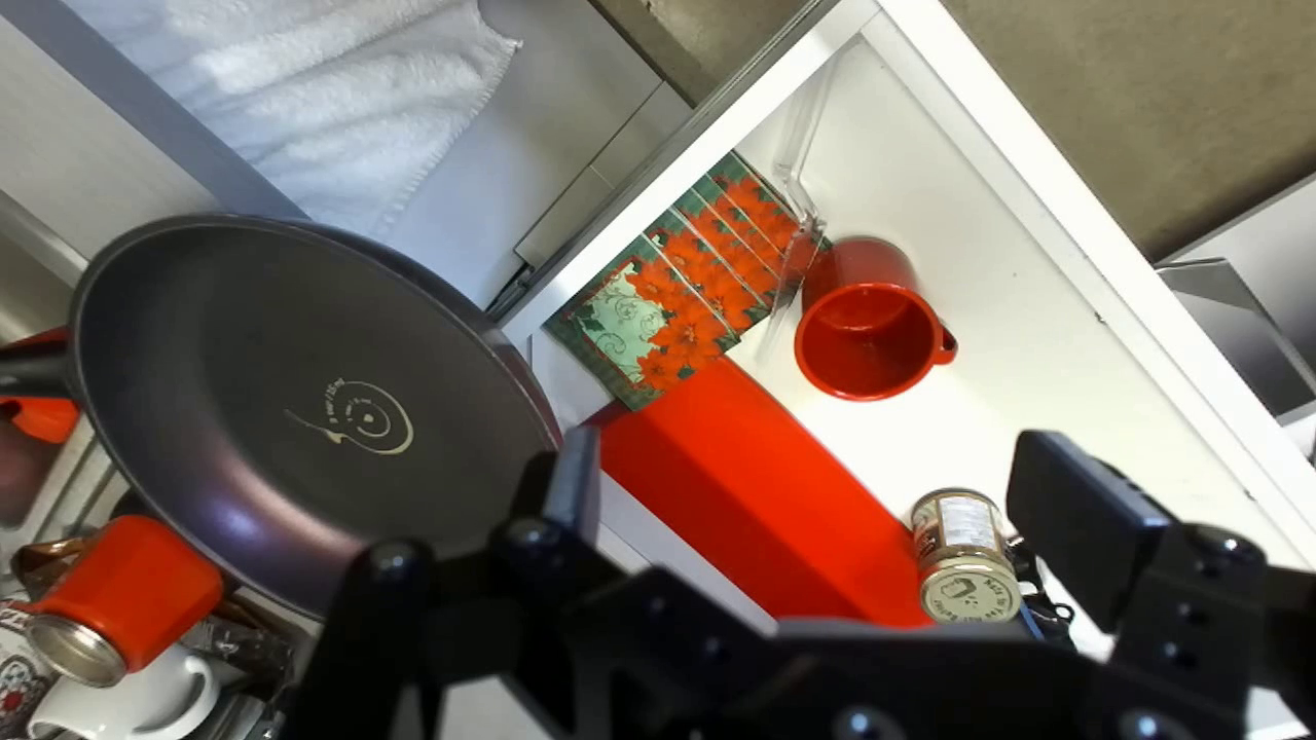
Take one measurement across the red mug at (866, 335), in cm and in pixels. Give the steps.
Actual span ≈ 11.4 cm
Opposite edges: (819, 253), (900, 392)
Span in pixels = √((900 - 819)² + (392 - 253)²) = 161 px
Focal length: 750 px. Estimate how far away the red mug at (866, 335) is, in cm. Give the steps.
Distance from the camera = focal length · actual span / span in pixels = 750 · 11.4 / 161 = 53.1 cm
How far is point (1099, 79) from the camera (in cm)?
133.3
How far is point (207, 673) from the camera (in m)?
0.631
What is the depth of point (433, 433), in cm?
47.9
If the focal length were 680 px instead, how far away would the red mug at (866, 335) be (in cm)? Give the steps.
Distance from the camera = focal length · actual span / span in pixels = 680 · 11.4 / 161 = 48.1 cm
